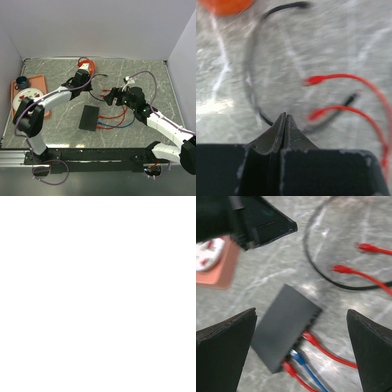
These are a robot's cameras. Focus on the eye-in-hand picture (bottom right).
**Estimate depth: the switch port seen at (315, 314). A rough figure will do. Use a full sentence.**
The estimated depth of the switch port seen at (315, 314) from the camera is 31 cm.

**Estimate depth: the point at (305, 281). A rough figure will do. Use a full sentence.**
The estimated depth of the point at (305, 281) from the camera is 36 cm.

**Estimate depth: the loose red plug seen at (364, 247). A rough figure will do. Use a full sentence.**
The estimated depth of the loose red plug seen at (364, 247) from the camera is 30 cm.

